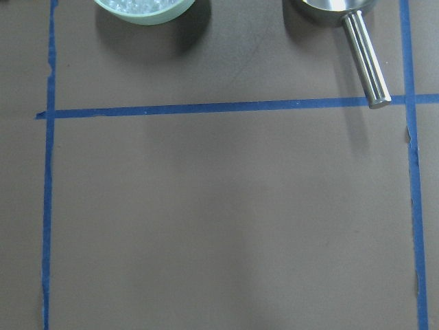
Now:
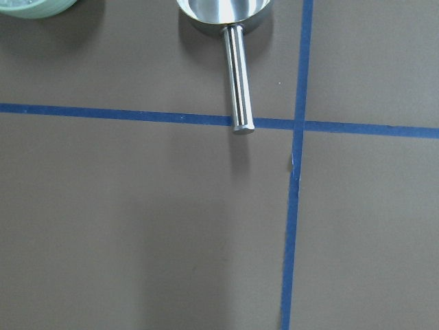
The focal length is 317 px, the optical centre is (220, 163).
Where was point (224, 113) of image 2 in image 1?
[338, 95]
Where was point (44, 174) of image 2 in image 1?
[170, 170]
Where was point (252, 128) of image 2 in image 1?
[390, 99]
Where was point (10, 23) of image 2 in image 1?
[121, 33]
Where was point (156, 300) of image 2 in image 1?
[294, 277]
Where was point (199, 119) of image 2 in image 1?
[314, 103]
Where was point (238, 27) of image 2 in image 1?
[358, 12]
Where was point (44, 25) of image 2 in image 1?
[155, 31]
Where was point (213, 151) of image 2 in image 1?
[331, 131]
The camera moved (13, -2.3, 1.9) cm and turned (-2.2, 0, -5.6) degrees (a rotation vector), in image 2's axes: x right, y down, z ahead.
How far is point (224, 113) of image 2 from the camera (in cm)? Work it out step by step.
Match in image 1: (338, 95)
Lens distortion: small
Corrected for the turn = (338, 95) rotated by (2.2, 0, 5.6) degrees = (346, 94)
Shift in x = 346 − 224 = 122 px
Pixels from centre = 346 − 220 = 126 px
Depth = (focal length × move right − pixels from centre × move ahead) / shift = (317 × 13 − 126 × 1.9) / 122 = (4121 − 239.4) / 122 = 3881.6 / 122 = 31.8 cm
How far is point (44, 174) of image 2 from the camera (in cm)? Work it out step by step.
Match in image 1: (170, 170)
Lens distortion: small
Corrected for the turn = (170, 170) rotated by (2.2, 0, 5.6) degrees = (170, 153)
Shift in x = 170 − 44 = 126 px
Pixels from centre = 170 − 220 = -50 px
Depth = (focal length × move right − pixels from centre × move ahead) / shift = (317 × 13 − (-50) × 1.9) / 126 = (4121 − (-95)) / 126 = 4216 / 126 = 33.5 cm
